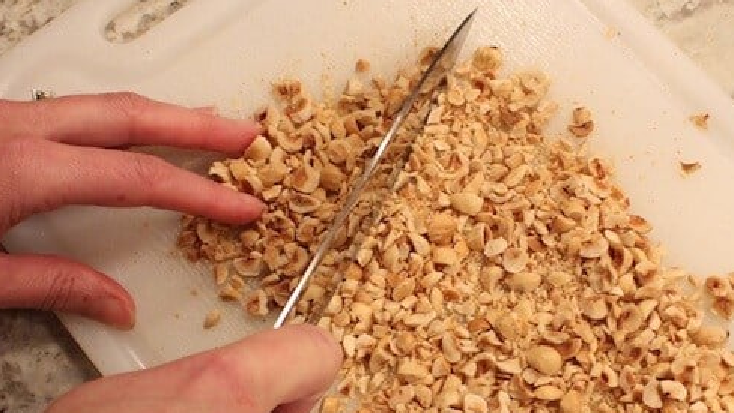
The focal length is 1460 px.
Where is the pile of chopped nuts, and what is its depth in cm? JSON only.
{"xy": [500, 322], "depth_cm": 59.7}
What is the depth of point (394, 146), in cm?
60.5
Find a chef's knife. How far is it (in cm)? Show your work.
Pixel: (382, 150)
Edges: (277, 325), (473, 9)
Apparent size = √((473 − 277)² + (325 − 9)²) = 372 px
Actual size ≈ 15.6 cm
Depth = focal length × actual size / apparent size = 1460 × 15.6 / 372 = 61.2 cm
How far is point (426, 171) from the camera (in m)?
0.61
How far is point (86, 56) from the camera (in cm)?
64.6
